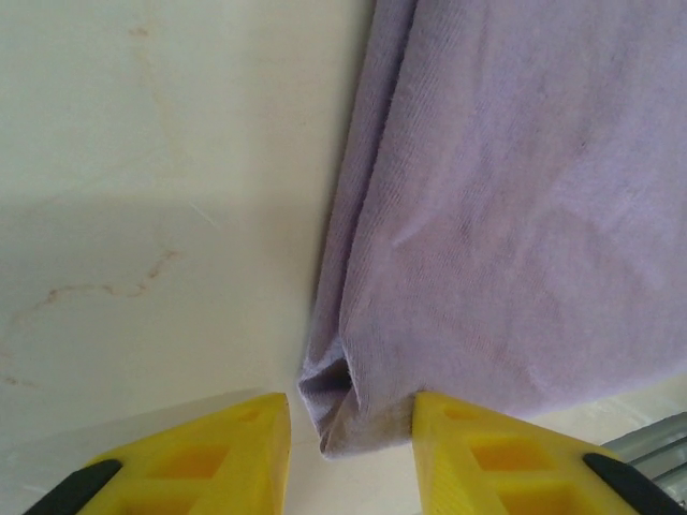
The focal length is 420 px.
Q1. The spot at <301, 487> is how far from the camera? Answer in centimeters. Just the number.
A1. 11.6

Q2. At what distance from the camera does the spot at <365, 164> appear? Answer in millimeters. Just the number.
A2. 81

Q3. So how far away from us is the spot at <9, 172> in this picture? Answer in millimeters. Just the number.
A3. 60

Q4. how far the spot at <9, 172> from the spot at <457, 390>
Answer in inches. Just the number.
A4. 4.1

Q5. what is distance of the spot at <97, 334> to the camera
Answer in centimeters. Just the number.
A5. 7.5

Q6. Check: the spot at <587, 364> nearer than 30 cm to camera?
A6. yes

